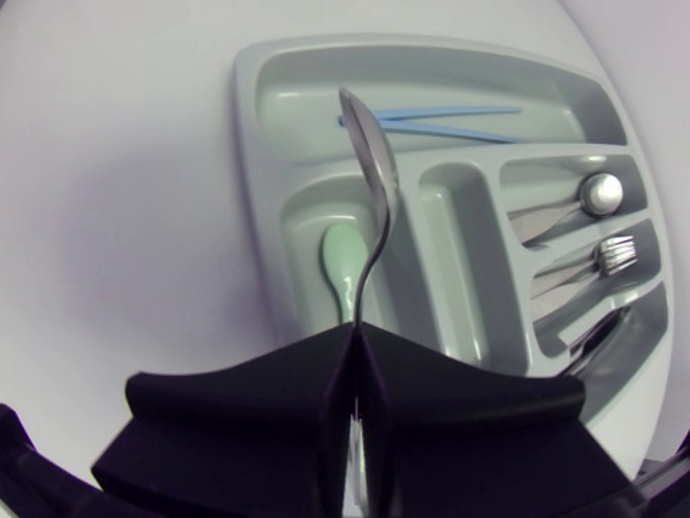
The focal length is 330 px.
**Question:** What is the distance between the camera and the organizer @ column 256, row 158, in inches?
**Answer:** Its depth is about 5.4 in.

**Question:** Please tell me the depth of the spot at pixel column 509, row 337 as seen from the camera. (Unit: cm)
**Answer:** The camera is 16.1 cm from the spot at pixel column 509, row 337.

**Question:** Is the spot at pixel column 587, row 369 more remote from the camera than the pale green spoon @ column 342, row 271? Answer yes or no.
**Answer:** yes

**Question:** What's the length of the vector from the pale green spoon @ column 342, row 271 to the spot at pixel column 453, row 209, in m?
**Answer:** Roughly 0.074 m in a straight line.

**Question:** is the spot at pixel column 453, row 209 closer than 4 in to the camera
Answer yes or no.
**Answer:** no

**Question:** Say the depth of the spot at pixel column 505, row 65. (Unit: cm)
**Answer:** 19.4 cm or so.

